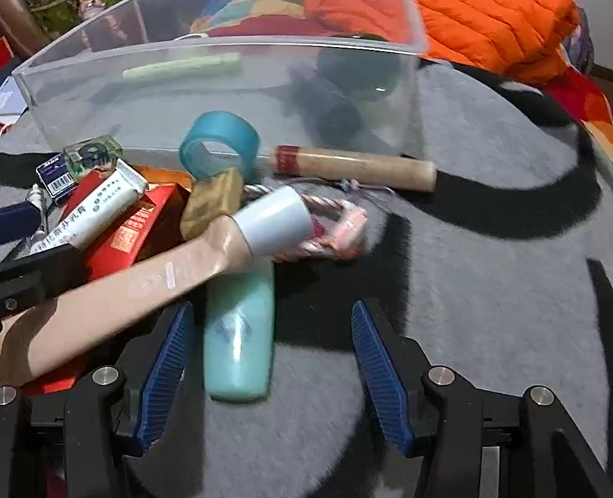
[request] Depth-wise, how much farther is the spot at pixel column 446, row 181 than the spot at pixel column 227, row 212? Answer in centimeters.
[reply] around 4.2 cm
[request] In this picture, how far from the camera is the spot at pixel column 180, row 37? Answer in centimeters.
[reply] around 28.3 cm
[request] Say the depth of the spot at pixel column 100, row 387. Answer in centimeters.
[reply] around 6.8 cm
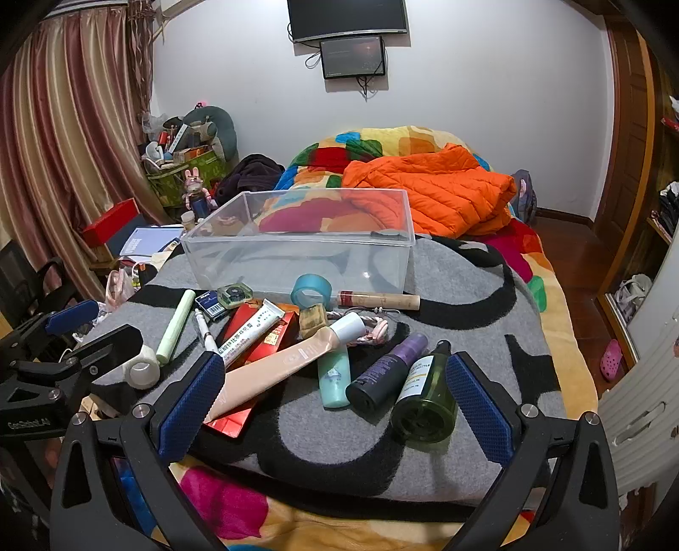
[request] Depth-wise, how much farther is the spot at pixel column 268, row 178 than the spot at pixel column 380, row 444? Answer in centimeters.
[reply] around 86.6 cm
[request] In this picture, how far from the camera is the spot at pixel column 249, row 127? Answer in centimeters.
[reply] around 165.8 cm
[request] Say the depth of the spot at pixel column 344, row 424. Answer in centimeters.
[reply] around 16.5 cm
